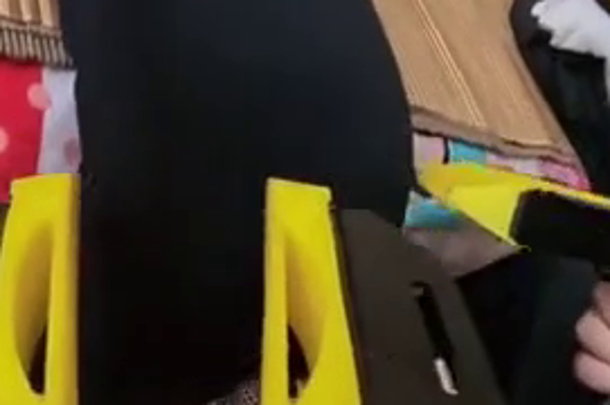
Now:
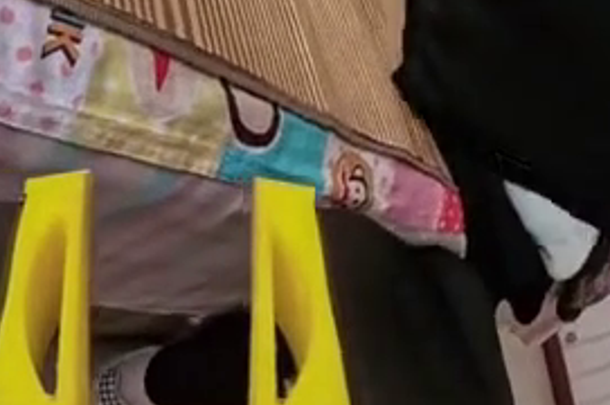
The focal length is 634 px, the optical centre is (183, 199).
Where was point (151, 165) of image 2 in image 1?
hidden
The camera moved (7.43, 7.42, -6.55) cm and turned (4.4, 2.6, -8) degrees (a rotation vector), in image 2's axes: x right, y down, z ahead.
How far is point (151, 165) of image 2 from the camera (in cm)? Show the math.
In image 1: hidden, so can't triangulate
Estimated depth: about 36.8 cm
